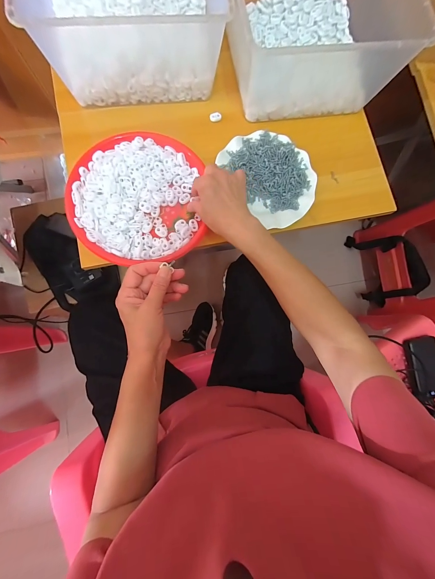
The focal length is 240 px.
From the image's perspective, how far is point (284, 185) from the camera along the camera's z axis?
448 mm

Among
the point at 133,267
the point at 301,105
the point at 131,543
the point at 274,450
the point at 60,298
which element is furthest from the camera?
the point at 60,298

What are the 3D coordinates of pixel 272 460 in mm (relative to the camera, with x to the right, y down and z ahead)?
(60, 187, 261)

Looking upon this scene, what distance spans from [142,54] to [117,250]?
32.7 centimetres

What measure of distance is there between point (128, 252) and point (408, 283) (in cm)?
84.7

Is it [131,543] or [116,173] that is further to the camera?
[116,173]

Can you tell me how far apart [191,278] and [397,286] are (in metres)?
0.706

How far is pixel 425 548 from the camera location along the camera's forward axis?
0.158 m

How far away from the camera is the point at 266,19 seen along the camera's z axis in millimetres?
486

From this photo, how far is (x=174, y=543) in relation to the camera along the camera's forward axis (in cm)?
21.3

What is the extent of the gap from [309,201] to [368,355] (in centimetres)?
28.1

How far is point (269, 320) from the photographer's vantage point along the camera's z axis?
496mm

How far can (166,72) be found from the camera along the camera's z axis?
430mm

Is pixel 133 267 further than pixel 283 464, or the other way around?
pixel 133 267

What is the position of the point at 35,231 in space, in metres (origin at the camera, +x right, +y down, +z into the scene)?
(-0.472, -0.149, 0.639)

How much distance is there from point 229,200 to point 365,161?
321 millimetres

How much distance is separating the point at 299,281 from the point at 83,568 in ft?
1.249

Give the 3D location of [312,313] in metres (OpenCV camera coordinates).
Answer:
(0.129, 0.034, 0.331)

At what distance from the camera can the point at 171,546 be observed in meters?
0.212

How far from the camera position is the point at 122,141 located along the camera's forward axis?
42.8 centimetres

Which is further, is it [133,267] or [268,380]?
[268,380]

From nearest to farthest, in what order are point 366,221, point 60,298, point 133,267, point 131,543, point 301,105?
point 131,543 < point 133,267 < point 301,105 < point 60,298 < point 366,221

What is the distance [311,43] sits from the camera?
484 millimetres
